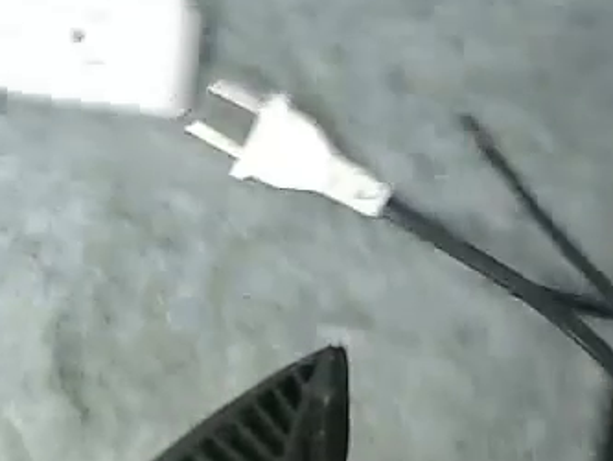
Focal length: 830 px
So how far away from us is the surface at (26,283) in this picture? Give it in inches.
9.3 in
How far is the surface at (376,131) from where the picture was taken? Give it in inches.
8.8 in
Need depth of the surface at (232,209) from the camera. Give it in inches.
9.0 in
